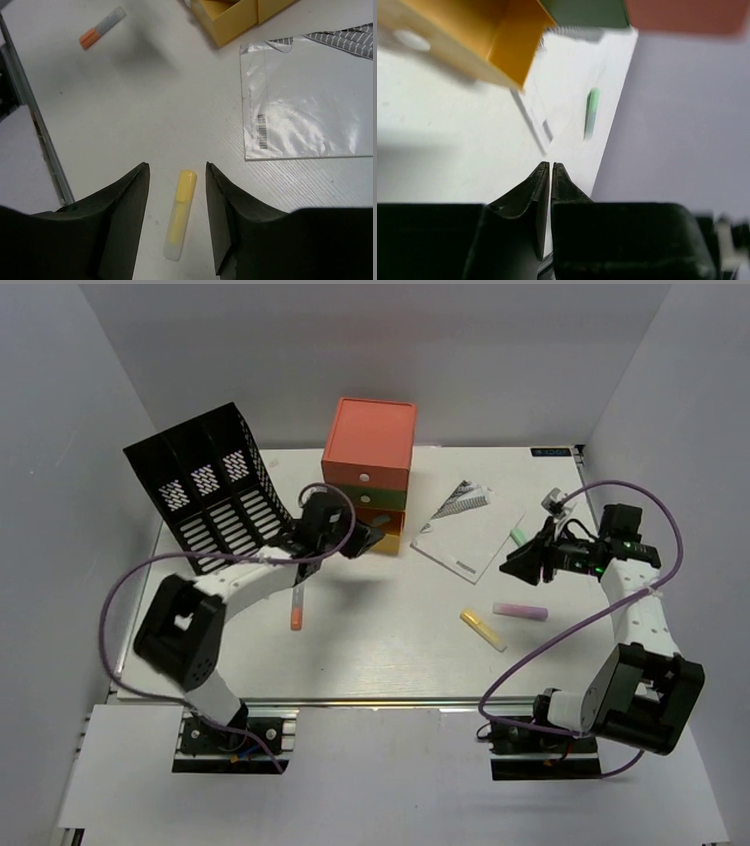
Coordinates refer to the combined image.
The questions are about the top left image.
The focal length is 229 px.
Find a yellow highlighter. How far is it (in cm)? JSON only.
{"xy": [179, 213], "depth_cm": 30.7}
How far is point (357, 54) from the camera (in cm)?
30.0
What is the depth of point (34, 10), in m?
0.604
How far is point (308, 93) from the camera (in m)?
0.309
